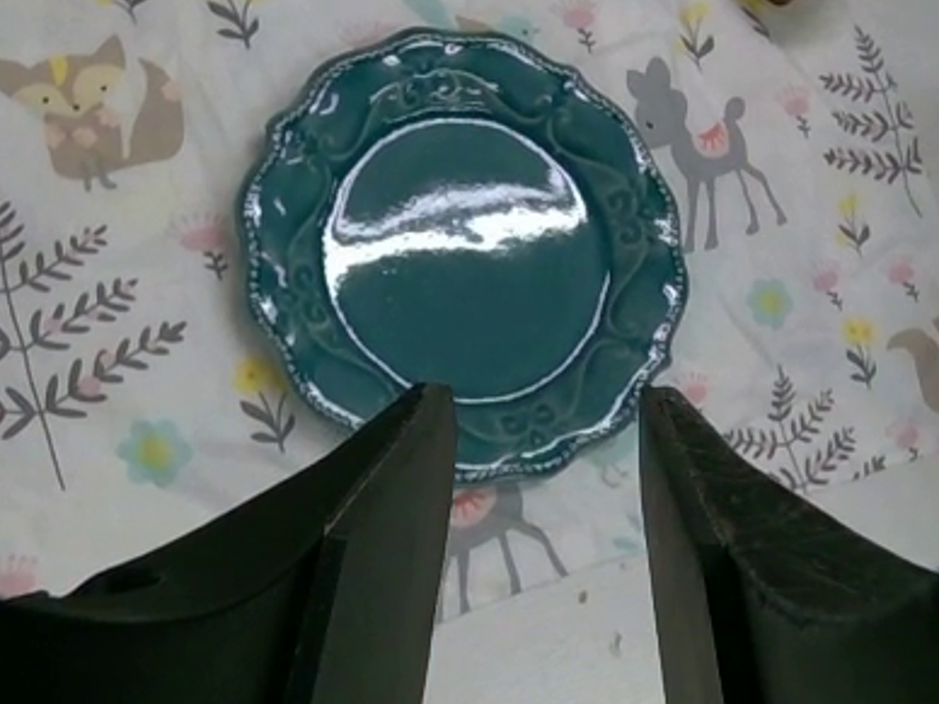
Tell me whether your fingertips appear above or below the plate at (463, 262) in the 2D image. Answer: Below.
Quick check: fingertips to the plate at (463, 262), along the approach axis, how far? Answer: 20.2 centimeters.
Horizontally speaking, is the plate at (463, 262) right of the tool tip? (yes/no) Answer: No.
